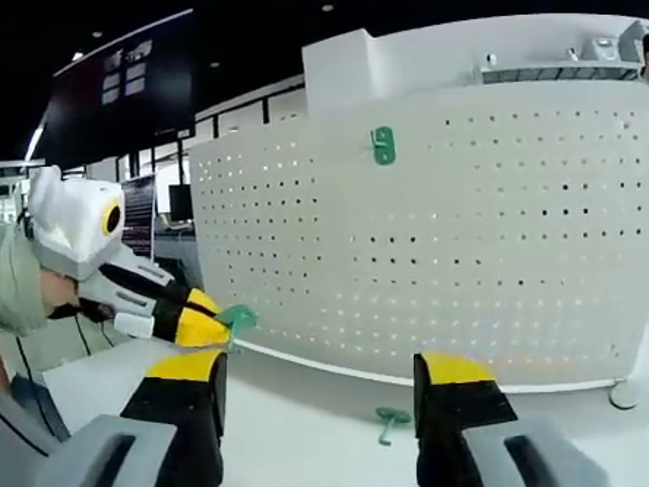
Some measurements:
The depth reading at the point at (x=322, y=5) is 2153 millimetres.
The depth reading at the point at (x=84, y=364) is 410 millimetres.
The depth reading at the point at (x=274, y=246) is 453 millimetres.
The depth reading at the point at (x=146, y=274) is 234 millimetres.
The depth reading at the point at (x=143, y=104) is 609 millimetres.
